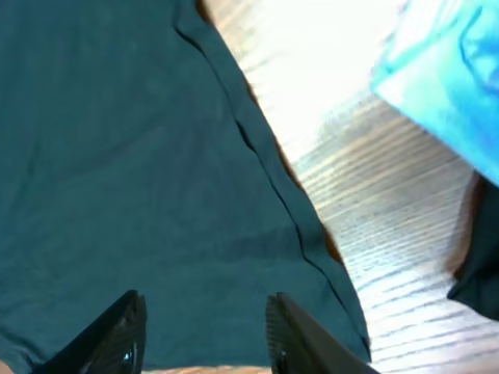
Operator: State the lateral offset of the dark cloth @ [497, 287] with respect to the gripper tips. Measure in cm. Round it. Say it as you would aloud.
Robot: Right by fifteen centimetres
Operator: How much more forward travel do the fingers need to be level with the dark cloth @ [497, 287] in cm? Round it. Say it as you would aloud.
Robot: Six centimetres
